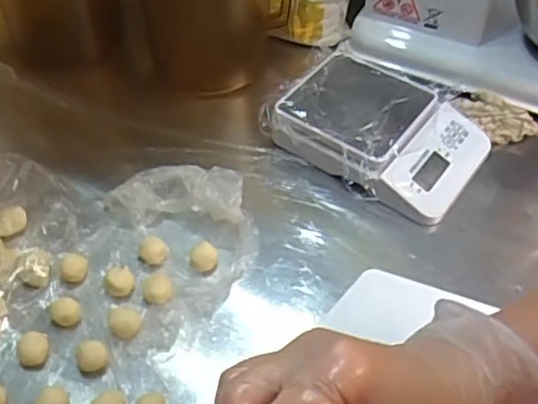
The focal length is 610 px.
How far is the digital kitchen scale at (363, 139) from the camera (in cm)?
73.5
